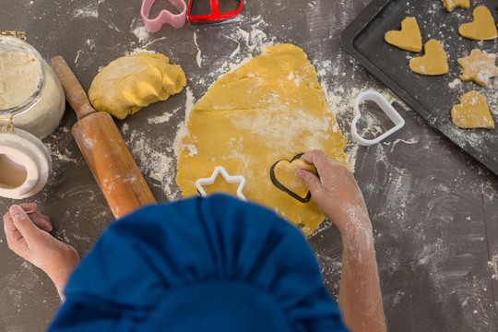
The range from the camera to the yellow dough at (261,129) is 29.3 inches.
The depth of the wooden rolling pin is 27.5 inches.
The 3D distance between the wooden rolling pin at (104,148) and the white heart cookie cutter at (384,108) comes to 15.1 inches.
The distance separating the heart-shaped cookie at (290,178) and the yellow dough at (261,129) is roughly 3.1 inches.
The camera's distance to the point at (440,211) comes out to 29.8 inches.
Seen from the camera, the black heart cookie cutter at (284,187) lies at a depth of 28.8 inches.
